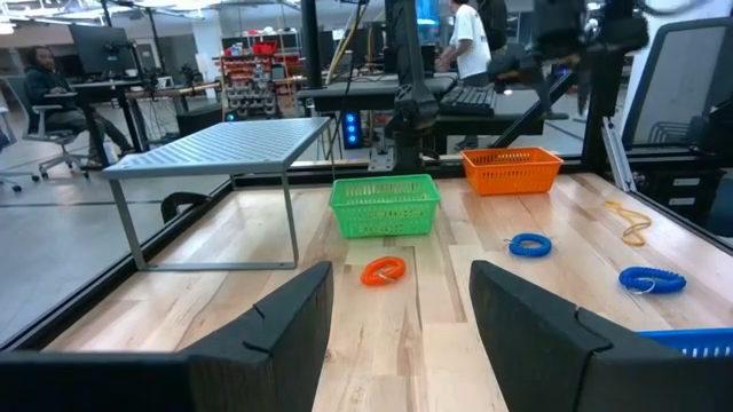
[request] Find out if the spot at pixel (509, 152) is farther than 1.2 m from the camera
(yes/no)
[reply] No
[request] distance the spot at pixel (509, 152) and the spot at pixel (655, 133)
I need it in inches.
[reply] 50.8 in
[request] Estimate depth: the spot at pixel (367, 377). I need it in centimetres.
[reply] 28.9 cm
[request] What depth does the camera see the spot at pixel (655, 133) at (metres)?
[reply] 1.535 m
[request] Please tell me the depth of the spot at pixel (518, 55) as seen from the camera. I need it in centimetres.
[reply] 50.4 cm
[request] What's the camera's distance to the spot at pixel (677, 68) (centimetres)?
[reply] 144.3 cm
